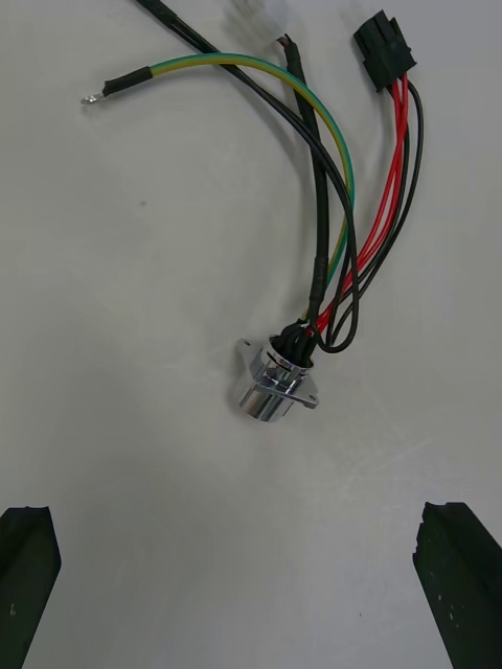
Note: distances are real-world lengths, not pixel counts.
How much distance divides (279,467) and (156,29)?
7.26 inches

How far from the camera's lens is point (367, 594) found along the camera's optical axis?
0.724 ft

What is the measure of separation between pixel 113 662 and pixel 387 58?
29.5cm

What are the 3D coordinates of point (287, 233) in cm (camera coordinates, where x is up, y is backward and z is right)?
(4.1, -17.0, 1.6)

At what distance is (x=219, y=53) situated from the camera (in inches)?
5.77

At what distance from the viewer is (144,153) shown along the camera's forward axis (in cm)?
15.2

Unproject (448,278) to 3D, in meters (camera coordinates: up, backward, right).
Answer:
(0.026, -0.191, 0.094)

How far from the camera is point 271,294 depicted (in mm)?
174

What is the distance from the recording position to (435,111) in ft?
0.569

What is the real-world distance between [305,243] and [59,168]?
3.87 inches

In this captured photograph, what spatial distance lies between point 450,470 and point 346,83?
0.193 metres

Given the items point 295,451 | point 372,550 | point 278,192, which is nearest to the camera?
point 278,192

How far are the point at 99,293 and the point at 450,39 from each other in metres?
0.177

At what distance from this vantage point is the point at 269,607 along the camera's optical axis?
20.8cm

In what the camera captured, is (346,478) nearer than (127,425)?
No

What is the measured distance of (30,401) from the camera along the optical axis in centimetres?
16.1

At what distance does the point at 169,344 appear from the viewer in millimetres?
169

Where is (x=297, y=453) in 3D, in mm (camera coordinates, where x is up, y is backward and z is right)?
(-57, -193, 23)

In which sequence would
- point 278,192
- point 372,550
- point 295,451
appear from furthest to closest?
1. point 372,550
2. point 295,451
3. point 278,192

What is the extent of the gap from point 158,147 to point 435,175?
0.391 ft

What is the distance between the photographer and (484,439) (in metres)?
0.216

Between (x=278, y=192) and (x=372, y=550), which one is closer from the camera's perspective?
(x=278, y=192)
